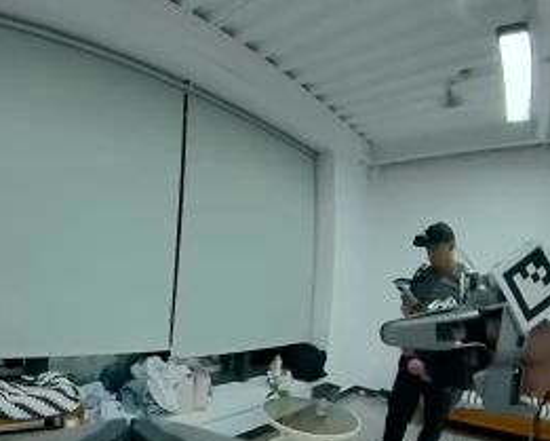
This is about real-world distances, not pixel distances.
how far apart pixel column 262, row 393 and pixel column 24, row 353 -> 6 feet
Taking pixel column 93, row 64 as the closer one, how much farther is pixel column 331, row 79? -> 4 feet
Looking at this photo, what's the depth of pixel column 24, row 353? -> 4 feet
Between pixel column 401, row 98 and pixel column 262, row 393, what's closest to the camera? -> pixel column 262, row 393
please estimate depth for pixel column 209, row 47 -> 7 feet
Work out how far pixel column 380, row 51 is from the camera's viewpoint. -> 8 feet
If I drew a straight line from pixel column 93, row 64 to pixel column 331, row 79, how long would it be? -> 7 feet
